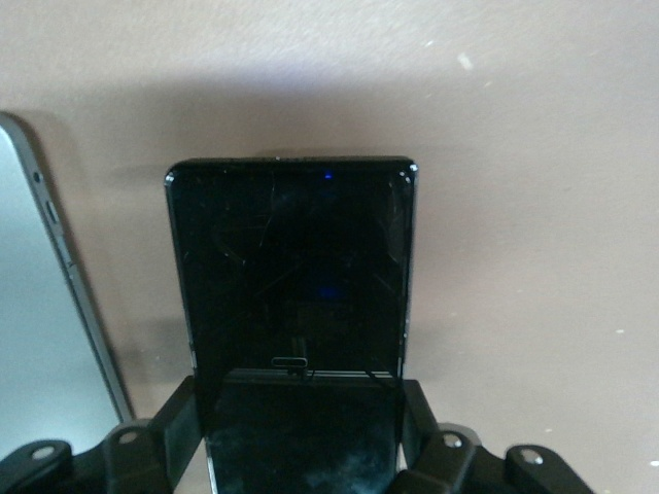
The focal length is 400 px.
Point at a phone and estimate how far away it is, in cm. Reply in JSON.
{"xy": [293, 247], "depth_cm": 11.7}
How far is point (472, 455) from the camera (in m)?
0.106
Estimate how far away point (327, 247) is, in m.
0.117
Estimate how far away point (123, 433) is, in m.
0.111
